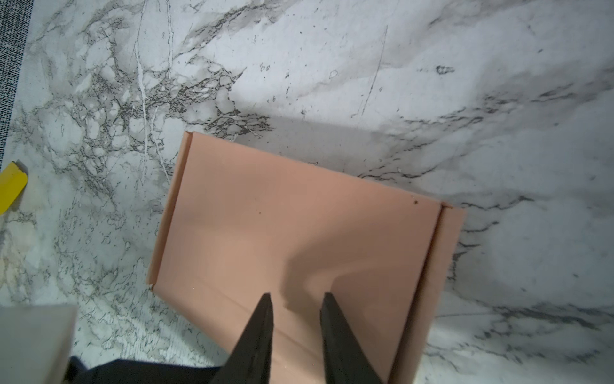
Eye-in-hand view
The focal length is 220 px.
Estimate the real-world distance between pixel (507, 105) and pixel (424, 59). (in centimetres) Round it. Return JSON.
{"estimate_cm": 5}
Estimate the distance between the camera and pixel (416, 72). (in centimetres) Round it. Return JSON.
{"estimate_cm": 12}
how much farther is pixel (125, 65) compared to pixel (174, 215)
(in centimetres) Round it. Return JSON.
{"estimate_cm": 10}
how far is pixel (416, 72) from pixel (174, 215) in real life
(in centimetres) Round it. Return JSON.
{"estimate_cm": 17}
For this image, determine the depth of pixel (500, 231). (in centimetres) Round it. Return JSON.
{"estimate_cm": 11}
